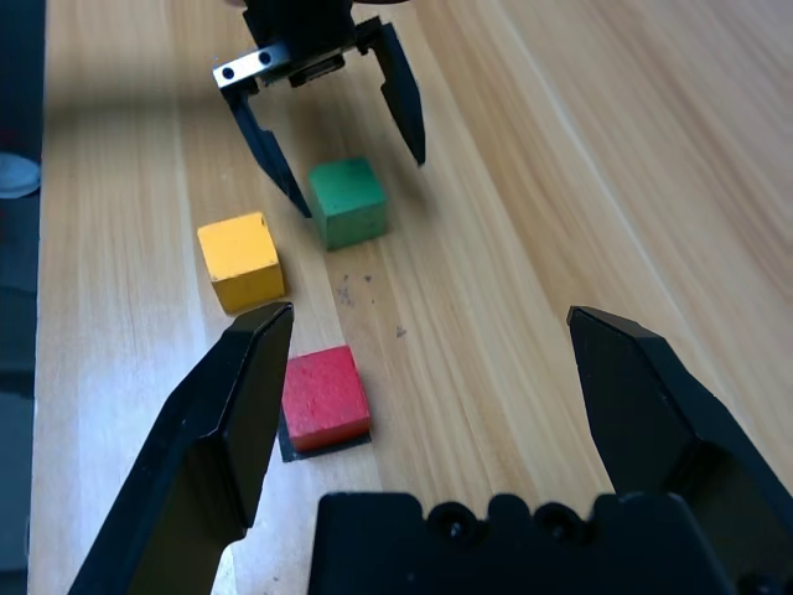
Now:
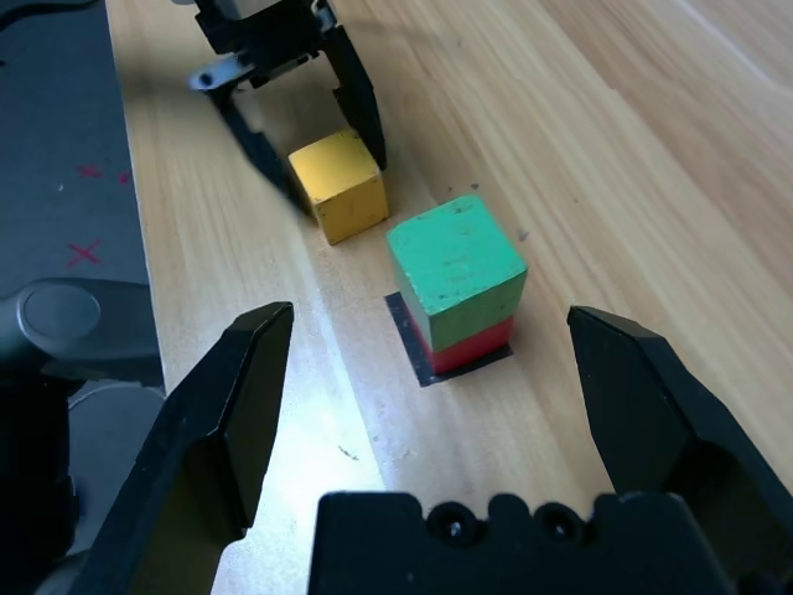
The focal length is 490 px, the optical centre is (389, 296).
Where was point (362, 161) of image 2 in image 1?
[264, 248]
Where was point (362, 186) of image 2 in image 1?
[260, 271]
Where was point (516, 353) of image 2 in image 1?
[372, 441]
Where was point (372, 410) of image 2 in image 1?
hidden
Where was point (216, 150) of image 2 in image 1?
[132, 196]
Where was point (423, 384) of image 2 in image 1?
[285, 460]
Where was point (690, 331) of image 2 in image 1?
[520, 442]
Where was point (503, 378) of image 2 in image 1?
[357, 464]
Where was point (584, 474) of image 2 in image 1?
hidden
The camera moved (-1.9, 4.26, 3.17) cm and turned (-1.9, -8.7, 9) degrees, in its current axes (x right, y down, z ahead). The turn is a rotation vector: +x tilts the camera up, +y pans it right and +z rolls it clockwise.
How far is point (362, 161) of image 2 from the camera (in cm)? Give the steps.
Same point in image 1: (264, 248)
Lens distortion: small
Without the rotation = (264, 248) rotated by (1.9, 8.7, -9) degrees = (333, 247)
Parallax in y = 247 − 161 = 86 px
Pixels from centre = 247 − 296 = -49 px
Depth = (focal length × move down − pixels from centre × move ahead) / parallax = (490 × 4.26 − (-49) × 3.17) / 86 = (2087.4 − (-155.33)) / 86 = 2242.73 / 86 = 26.1 cm
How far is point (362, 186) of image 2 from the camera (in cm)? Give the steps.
Same point in image 1: (260, 271)
Lens distortion: small
Without the rotation = (260, 271) rotated by (1.9, 8.7, -9) degrees = (333, 270)
Parallax in y = 270 − 186 = 84 px
Pixels from centre = 270 − 296 = -26 px
Depth = (focal length × move down − pixels from centre × move ahead) / parallax = (490 × 4.26 − (-26) × 3.17) / 84 = (2087.4 − (-82.42)) / 84 = 2169.82 / 84 = 25.8 cm
